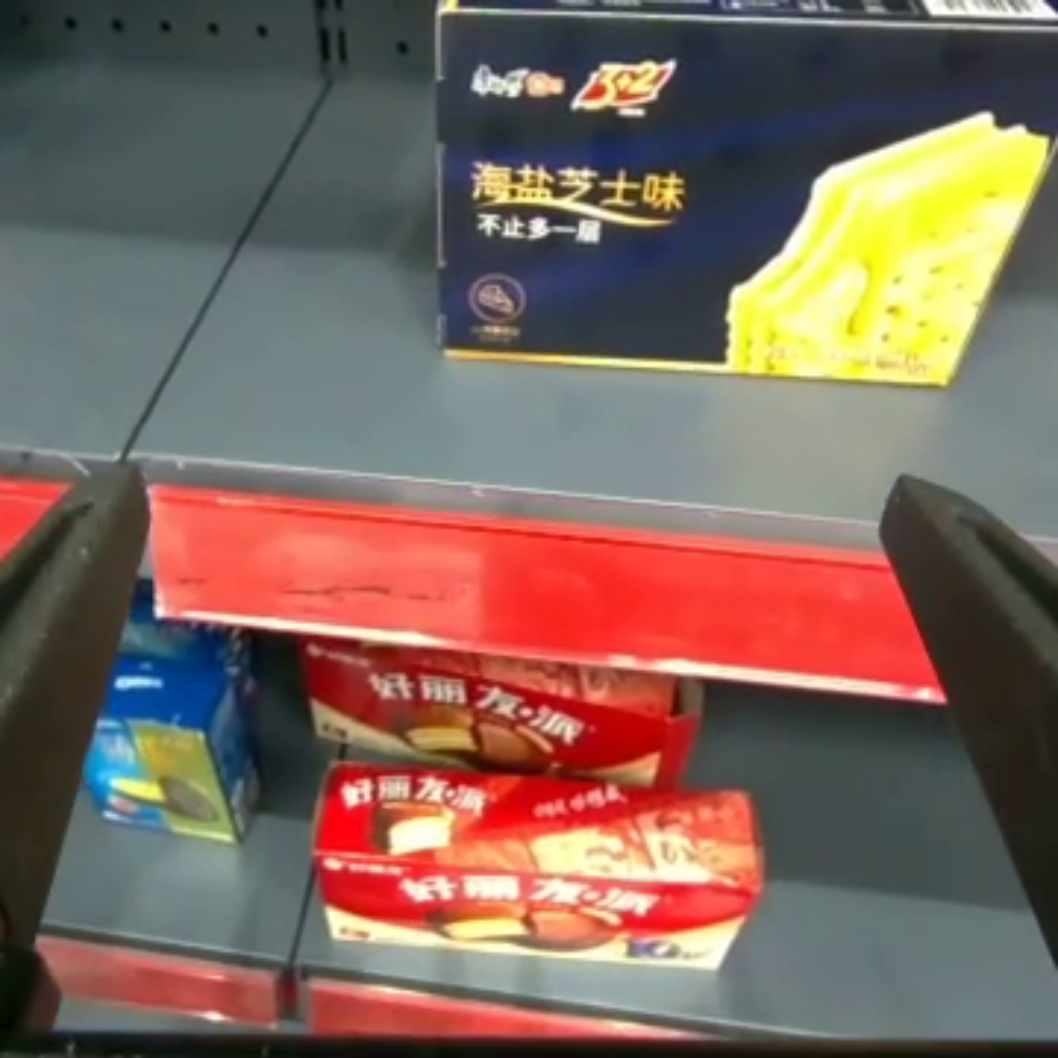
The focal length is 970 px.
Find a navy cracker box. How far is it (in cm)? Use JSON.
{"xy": [736, 192], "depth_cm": 25.1}
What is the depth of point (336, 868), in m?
0.501
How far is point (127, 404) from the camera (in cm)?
28.7
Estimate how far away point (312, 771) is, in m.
0.630
